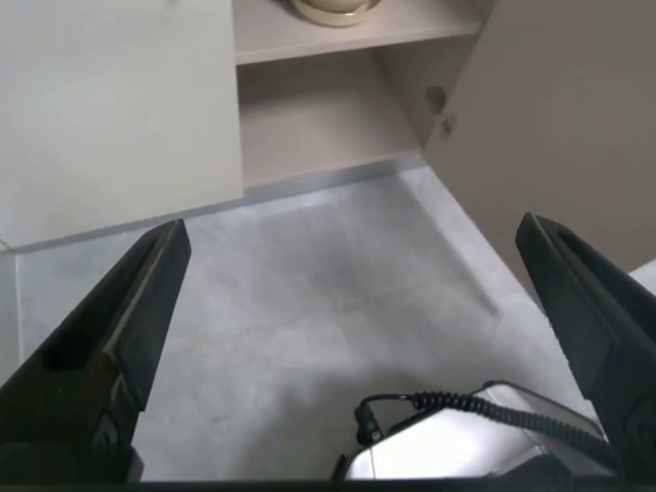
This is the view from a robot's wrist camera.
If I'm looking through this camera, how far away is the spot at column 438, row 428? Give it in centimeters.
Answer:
About 55.2 cm
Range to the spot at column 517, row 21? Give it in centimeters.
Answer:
About 61.1 cm
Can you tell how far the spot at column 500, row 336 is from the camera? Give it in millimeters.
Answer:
About 878 mm
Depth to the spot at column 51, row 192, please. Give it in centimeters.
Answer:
About 62.0 cm
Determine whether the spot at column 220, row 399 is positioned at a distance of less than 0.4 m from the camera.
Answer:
No
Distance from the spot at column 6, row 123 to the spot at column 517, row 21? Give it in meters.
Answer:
About 0.657 m
